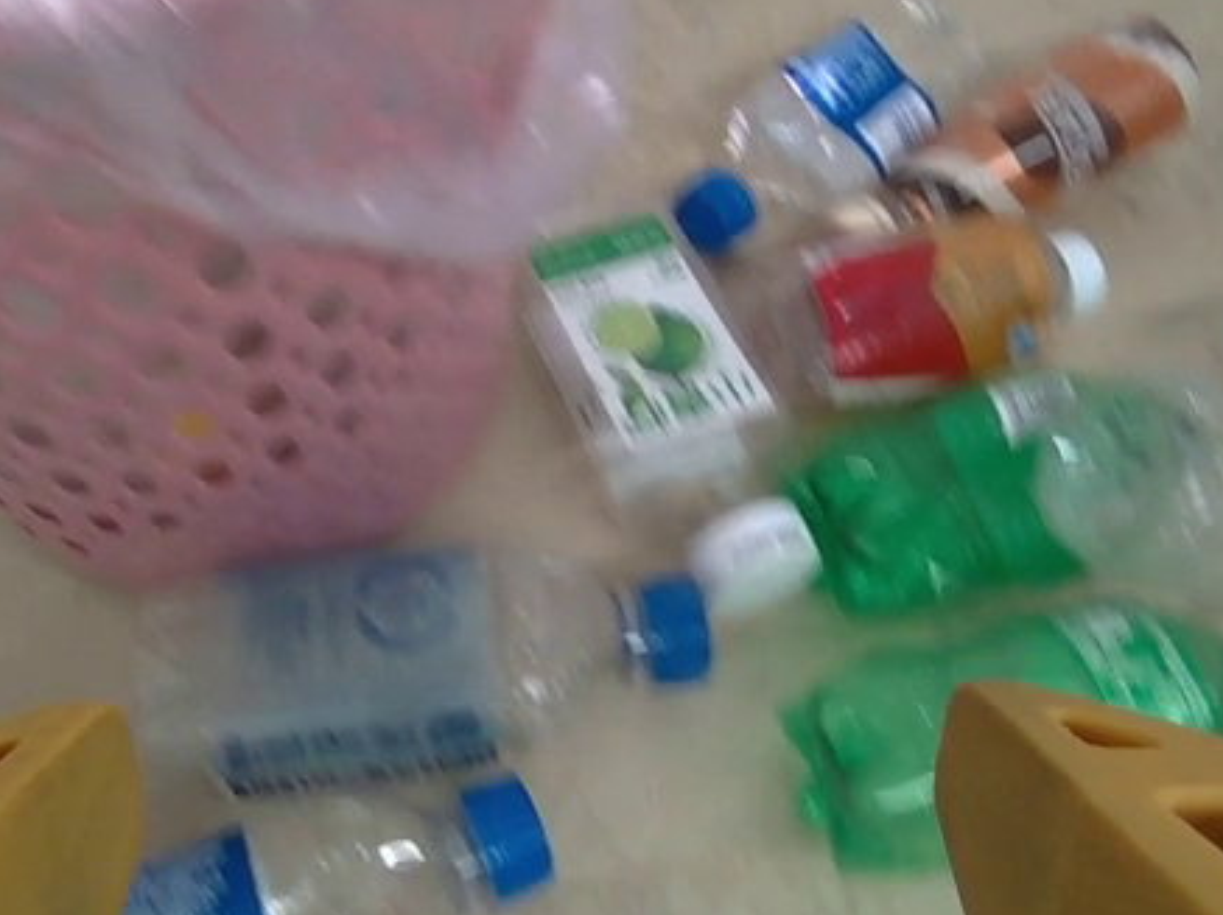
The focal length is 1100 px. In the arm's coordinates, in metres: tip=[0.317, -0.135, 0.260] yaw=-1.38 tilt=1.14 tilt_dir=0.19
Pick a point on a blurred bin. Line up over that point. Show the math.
Blurred bin: pixel (197, 376)
Spot straight below the gripper: below the picture
Gap right in the picture ~ -0.074 m
Gap up in the picture ~ 0.116 m
Picture right, in the arm's axes = (cos(yaw), sin(yaw)) = (cos(-1.38), sin(-1.38)) = (0.190, -0.982)
Picture up, in the arm's axes = (-sin(yaw), cos(yaw)) = (0.982, 0.190)
Move = gap right * picture right + gap up * picture up = -0.074 * (0.190, -0.982) + 0.116 * (0.982, 0.190) = (0.100, 0.095) m
New position = tip + move = (0.317, -0.135) + (0.100, 0.095) = (0.417, -0.040) m
Length of the move = sqrt(0.100**2 + 0.095**2) = 0.138 m
Lined up before the move (within 0.02 m)? 0.138 >= 0.02, so no
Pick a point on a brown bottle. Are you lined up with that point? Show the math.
Brown bottle: pixel (1078, 110)
Spot straight below the gripper: below the picture
Gap right in the picture ~ 0.217 m
Gap up in the picture ~ 0.306 m
Picture right, in the arm's axes = (cos(yaw), sin(yaw)) = (cos(-1.38), sin(-1.38)) = (0.190, -0.982)
Picture up, in the arm's axes = (-sin(yaw), cos(yaw)) = (0.982, 0.190)
Move = gap right * picture right + gap up * picture up = 0.217 * (0.190, -0.982) + 0.306 * (0.982, 0.190) = (0.342, -0.155) m
New position = tip + move = (0.317, -0.135) + (0.342, -0.155) = (0.659, -0.290) m
Length of the move = sqrt(0.342**2 + (-0.155)**2) = 0.375 m
Lined up (within 0.02 m)? 0.375 >= 0.02, so no
